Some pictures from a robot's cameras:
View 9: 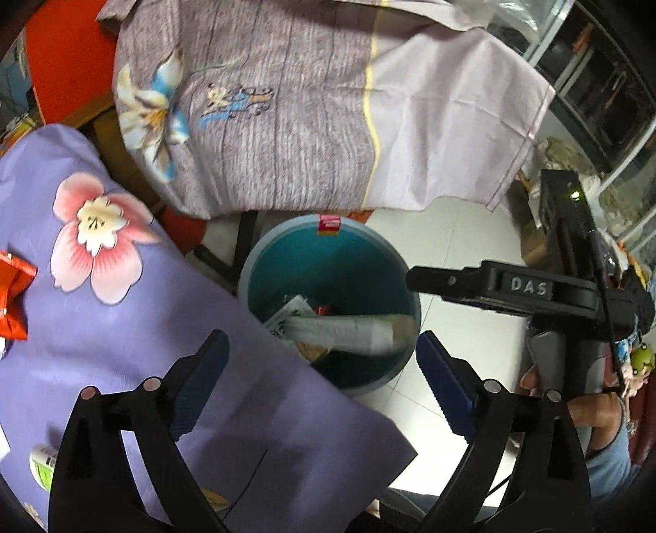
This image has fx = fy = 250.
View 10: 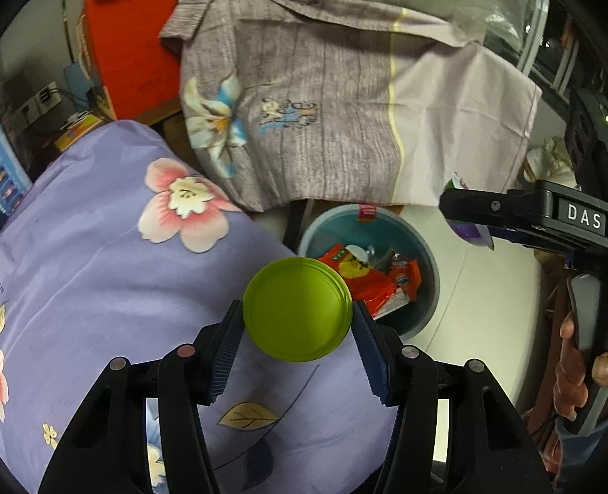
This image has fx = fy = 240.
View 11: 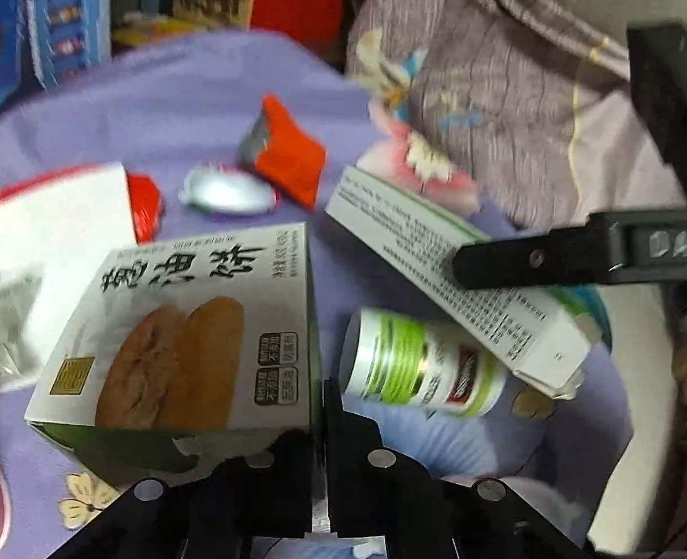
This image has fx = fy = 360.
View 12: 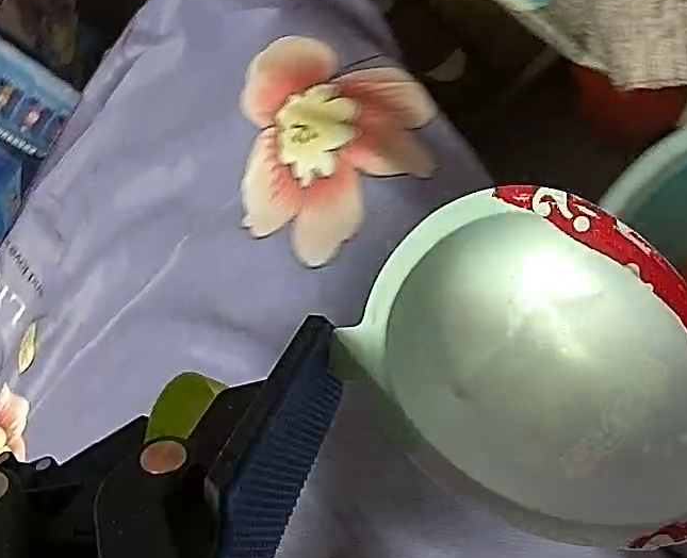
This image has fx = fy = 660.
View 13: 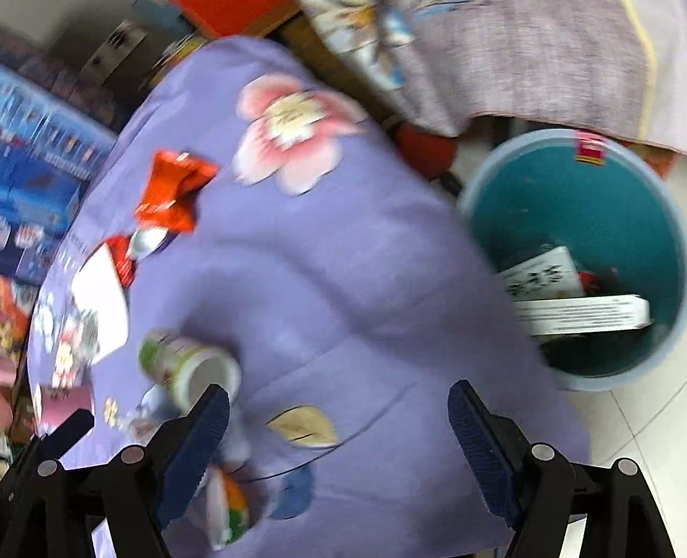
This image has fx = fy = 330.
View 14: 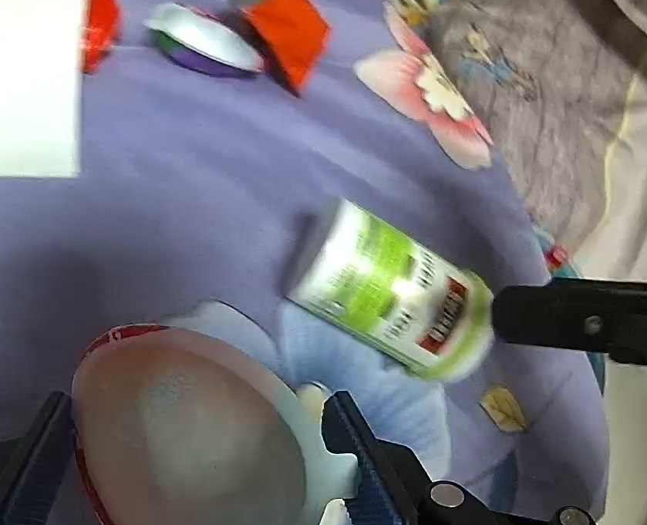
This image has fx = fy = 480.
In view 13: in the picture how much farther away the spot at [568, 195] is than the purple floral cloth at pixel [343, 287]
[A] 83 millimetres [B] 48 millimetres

A

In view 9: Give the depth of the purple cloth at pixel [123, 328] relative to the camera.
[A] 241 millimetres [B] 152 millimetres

B

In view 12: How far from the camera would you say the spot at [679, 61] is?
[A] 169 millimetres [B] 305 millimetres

B

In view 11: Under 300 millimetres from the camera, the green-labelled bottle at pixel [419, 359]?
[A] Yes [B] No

A

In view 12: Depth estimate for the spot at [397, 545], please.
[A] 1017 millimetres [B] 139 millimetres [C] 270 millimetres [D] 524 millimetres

C

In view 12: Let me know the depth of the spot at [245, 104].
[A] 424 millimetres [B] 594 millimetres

A

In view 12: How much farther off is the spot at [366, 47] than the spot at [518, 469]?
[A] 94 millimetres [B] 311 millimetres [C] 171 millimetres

B

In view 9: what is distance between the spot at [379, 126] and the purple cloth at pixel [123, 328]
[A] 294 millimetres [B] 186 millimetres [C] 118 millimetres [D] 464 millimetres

D

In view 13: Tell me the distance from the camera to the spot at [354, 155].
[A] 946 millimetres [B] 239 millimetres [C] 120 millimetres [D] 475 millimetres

B

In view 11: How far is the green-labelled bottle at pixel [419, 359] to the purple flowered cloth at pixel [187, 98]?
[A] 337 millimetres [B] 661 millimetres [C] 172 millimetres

A

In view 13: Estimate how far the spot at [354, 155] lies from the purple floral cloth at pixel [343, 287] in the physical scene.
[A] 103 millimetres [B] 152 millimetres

A

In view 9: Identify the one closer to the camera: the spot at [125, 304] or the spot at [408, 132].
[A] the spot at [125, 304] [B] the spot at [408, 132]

A

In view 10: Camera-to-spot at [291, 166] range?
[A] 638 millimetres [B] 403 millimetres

B

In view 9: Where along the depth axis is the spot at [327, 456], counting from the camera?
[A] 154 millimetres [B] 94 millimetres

A

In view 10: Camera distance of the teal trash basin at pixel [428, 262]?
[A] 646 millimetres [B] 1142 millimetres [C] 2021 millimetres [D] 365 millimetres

D

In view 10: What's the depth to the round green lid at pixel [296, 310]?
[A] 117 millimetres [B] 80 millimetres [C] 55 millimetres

A

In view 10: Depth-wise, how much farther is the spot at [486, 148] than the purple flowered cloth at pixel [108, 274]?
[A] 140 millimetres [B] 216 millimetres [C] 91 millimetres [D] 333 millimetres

B

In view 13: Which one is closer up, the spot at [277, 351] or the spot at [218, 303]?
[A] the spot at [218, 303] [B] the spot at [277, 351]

B

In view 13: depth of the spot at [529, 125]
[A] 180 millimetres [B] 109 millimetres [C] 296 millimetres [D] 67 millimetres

C

